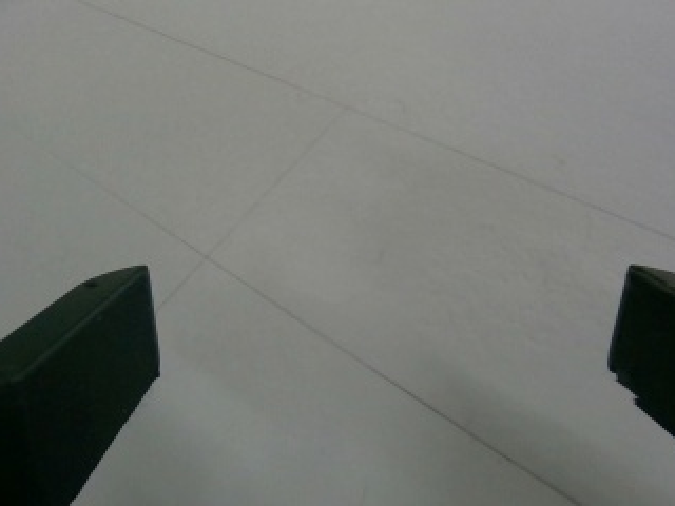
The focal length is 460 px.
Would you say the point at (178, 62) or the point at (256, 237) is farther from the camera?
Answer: point at (178, 62)
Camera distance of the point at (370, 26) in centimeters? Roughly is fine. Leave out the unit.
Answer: 24
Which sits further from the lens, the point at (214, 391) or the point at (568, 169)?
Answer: point at (568, 169)
